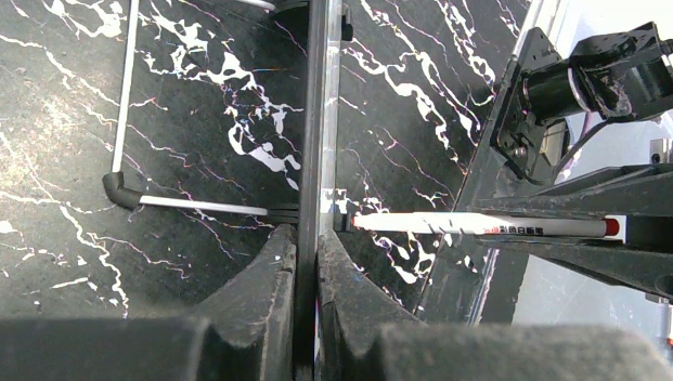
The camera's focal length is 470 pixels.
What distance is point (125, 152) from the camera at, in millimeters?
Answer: 275 mm
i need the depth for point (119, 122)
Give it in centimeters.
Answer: 27.5 cm
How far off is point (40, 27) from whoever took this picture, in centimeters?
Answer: 25.6 cm
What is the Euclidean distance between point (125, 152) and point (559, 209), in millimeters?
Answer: 237 mm
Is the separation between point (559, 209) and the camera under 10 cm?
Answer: no
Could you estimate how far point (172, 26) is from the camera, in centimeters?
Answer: 30.4 cm
